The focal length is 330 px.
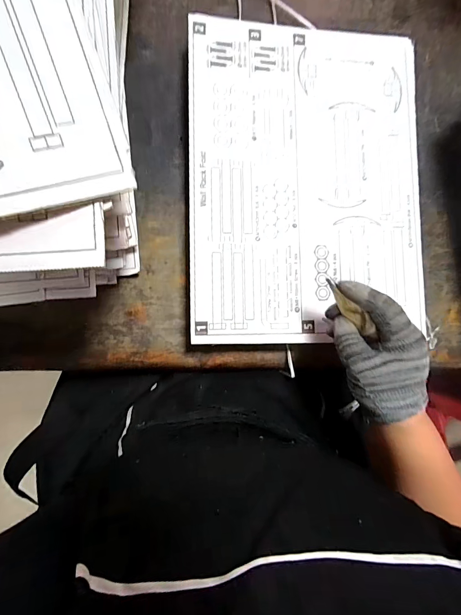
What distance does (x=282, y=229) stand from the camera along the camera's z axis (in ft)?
1.24

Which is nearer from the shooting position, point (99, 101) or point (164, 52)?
point (99, 101)

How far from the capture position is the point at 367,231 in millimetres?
391

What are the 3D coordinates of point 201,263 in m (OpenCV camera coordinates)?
(-0.032, -0.049, 0.362)

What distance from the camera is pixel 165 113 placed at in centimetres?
40.7

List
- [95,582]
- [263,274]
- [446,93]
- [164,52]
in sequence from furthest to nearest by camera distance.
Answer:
[446,93], [164,52], [263,274], [95,582]

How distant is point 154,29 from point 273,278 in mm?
354

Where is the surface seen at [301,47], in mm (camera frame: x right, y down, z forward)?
(86, -316, 398)

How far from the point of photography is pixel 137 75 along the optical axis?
405mm

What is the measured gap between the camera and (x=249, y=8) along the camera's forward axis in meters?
0.43

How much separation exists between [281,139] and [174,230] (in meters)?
0.17

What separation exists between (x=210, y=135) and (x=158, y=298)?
0.652ft

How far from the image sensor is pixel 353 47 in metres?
0.41

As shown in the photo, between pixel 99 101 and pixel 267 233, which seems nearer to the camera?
pixel 99 101

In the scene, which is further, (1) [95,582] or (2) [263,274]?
(2) [263,274]

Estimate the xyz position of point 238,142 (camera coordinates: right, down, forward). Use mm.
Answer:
(9, -191, 379)

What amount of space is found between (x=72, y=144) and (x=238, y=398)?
30.3 centimetres

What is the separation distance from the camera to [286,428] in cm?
37.3

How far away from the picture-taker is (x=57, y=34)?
180mm

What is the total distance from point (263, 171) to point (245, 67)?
0.13 m

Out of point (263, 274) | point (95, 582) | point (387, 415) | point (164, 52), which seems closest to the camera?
point (95, 582)

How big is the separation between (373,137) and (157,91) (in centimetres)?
27.2

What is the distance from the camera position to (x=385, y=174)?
39.7 cm
